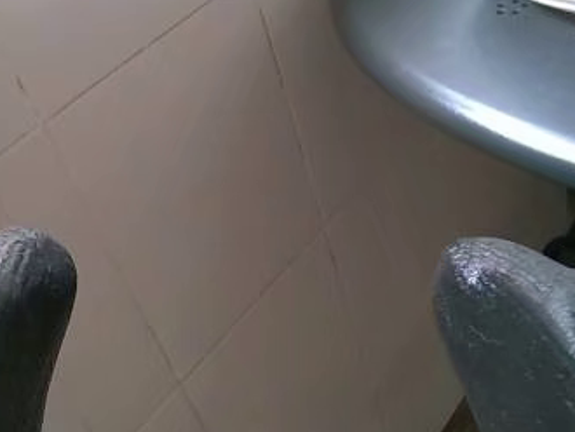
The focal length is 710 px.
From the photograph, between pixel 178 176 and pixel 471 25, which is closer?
pixel 471 25

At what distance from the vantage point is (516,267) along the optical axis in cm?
8.5

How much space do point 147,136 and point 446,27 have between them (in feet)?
0.645

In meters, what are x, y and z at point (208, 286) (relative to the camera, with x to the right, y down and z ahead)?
(-0.060, 0.053, 0.534)

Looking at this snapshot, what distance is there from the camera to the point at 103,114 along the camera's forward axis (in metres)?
0.425

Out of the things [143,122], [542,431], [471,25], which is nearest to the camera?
[542,431]

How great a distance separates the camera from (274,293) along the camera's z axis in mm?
599

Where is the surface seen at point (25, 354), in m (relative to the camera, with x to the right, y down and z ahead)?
(-0.030, 0.016, 0.080)

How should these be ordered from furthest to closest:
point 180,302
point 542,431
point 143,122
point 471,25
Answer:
point 180,302
point 143,122
point 471,25
point 542,431

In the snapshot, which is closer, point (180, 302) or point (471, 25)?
point (471, 25)

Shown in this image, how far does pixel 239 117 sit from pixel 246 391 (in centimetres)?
23.3

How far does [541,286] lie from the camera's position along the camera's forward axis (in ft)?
0.261

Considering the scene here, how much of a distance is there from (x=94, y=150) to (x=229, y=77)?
0.400 feet

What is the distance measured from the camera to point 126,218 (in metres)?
0.457

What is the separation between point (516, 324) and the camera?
0.081 metres

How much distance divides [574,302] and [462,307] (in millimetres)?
20

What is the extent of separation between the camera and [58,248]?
0.321 ft

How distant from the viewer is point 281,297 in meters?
0.610

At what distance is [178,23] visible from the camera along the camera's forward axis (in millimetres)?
455

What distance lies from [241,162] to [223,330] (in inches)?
5.21

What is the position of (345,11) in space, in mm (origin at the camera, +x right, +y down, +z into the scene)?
(34, -123, 428)
